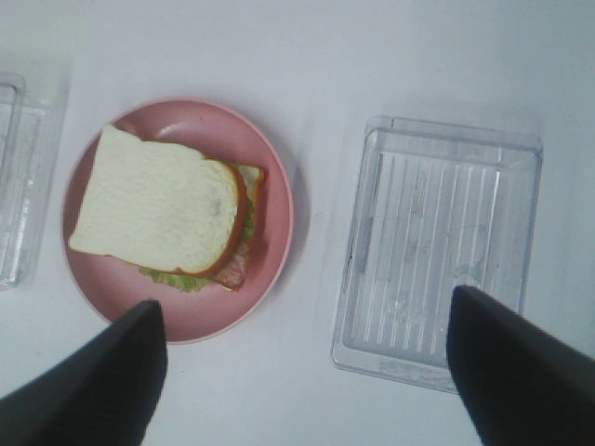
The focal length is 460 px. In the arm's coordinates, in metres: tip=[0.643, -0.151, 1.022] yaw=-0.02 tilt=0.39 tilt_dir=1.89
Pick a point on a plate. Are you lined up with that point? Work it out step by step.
Plate: at (271, 280)
Going straight down, the gripper lands at: (335, 243)
Offset right in the picture ≈ -0.052 m
Offset up in the picture ≈ -0.028 m
Picture right, in the arm's axes = (cos(yaw), sin(yaw)) = (cos(-0.02), sin(-0.02)) = (1.000, -0.020)
Picture up, in the arm's axes = (-sin(yaw), cos(yaw)) = (0.020, 1.000)
Move = offset right · picture right + offset up · picture up = -0.052 · (1.000, -0.020) + (-0.028) · (0.020, 1.000) = (-0.053, -0.027) m
Target = tip + move = (0.643, -0.151) + (-0.053, -0.027) = (0.590, -0.178) m
Length of the move = √((-0.053)² + (-0.027)²) = 0.059 m
Lined up (within 0.02 m)? 0.059 ≥ 0.02, so no
